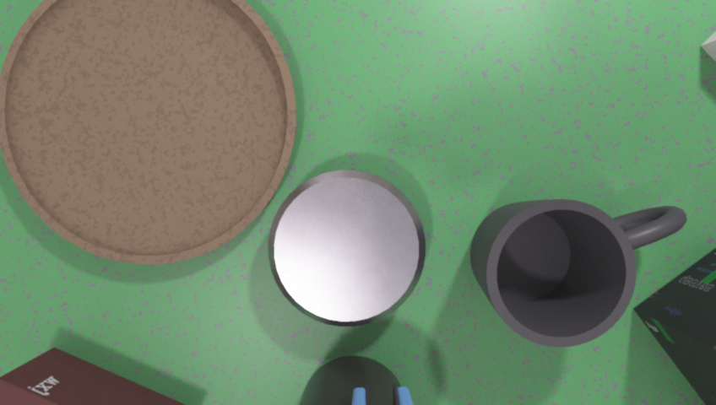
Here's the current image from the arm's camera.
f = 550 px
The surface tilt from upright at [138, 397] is 0 degrees.
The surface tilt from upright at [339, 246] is 90 degrees.
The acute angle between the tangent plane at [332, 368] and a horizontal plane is 88 degrees.
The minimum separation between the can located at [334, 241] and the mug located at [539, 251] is 2.7 centimeters.
